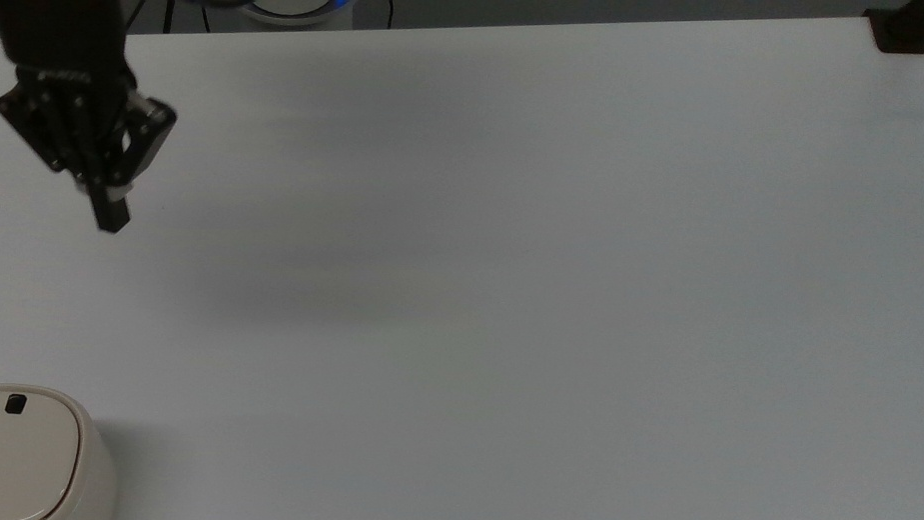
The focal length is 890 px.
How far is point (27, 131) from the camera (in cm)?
59.1
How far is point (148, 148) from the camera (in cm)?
56.4
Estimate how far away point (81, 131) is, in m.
0.565
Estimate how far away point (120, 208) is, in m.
0.612
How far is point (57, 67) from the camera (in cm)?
52.0
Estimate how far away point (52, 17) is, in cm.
50.2
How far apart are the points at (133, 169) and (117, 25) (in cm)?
8.8
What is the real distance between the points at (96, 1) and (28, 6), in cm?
3.7
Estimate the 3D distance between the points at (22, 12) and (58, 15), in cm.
1.9
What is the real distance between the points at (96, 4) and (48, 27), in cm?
3.0
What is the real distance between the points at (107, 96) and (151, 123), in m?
0.032
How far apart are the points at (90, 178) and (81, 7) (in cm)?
12.5
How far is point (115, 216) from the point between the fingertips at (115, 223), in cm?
1.6
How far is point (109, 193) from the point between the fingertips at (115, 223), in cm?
3.2
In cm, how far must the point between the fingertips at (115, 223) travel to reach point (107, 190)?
3.3
